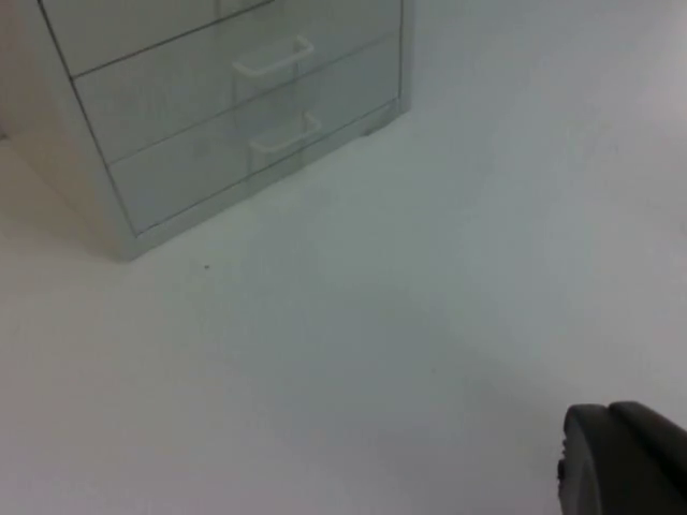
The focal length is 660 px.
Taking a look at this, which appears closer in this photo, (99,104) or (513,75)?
(99,104)

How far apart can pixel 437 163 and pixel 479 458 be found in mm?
312

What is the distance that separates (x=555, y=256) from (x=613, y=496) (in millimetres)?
492

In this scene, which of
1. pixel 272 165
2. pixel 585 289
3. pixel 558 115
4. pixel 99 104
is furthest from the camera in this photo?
pixel 558 115

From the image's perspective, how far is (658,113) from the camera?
0.697 m

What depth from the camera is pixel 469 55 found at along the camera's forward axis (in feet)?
2.577

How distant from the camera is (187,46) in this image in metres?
0.486

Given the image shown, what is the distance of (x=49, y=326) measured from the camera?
51.4 cm

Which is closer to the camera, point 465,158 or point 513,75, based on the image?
point 465,158

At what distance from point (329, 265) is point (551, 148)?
0.880ft

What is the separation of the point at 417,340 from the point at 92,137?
280 millimetres

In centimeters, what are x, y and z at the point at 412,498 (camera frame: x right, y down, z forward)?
(4.1, 14.3, 41.4)

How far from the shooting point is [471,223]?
58.5 cm

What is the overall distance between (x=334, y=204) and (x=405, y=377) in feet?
0.649

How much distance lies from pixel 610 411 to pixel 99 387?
42.8cm

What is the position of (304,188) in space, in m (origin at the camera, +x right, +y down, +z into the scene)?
(-0.041, -0.077, 0.623)

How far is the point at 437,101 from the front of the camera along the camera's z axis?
72.0 centimetres

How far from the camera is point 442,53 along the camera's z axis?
79.0cm

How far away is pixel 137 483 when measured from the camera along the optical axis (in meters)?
0.425

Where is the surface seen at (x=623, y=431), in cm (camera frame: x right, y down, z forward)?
(4.3, 2.5, 10.3)

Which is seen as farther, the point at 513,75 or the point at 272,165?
the point at 513,75

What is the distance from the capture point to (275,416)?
0.455 metres

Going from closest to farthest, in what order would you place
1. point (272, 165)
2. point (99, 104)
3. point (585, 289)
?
point (99, 104)
point (585, 289)
point (272, 165)
